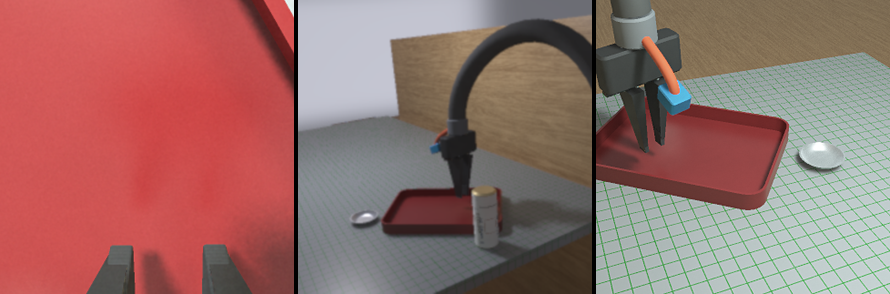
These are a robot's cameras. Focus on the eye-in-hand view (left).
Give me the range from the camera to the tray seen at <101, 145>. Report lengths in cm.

15.2 centimetres

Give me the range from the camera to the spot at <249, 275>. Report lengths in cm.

16.5 centimetres

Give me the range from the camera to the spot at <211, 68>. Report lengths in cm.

14.0 centimetres

